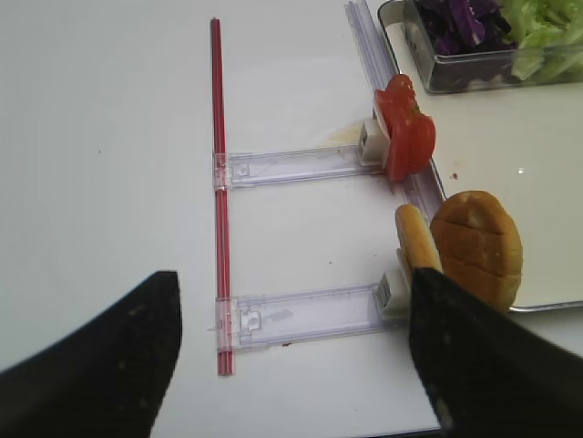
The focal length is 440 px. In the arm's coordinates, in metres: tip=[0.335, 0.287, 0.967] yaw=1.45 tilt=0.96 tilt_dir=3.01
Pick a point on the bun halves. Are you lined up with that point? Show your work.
Bun halves: at (475, 246)
Going straight down, the gripper lands at: (289, 418)
Offset right in the picture ~ 0.117 m
Offset up in the picture ~ 0.087 m
Picture right, in the arm's axes = (cos(yaw), sin(yaw)) = (cos(1.45), sin(1.45)) = (0.121, 0.993)
Picture up, in the arm's axes = (-sin(yaw), cos(yaw)) = (-0.993, 0.121)
Move = offset right * picture right + offset up * picture up = 0.117 * (0.121, 0.993) + 0.087 * (-0.993, 0.121) = (-0.072, 0.127) m
Goal = tip + move = (0.335, 0.287) + (-0.072, 0.127) = (0.263, 0.414) m
Length of the move = sqrt((-0.072)**2 + 0.127**2) = 0.146 m
Lined up (within 0.02 m)? 0.146 >= 0.02, so no
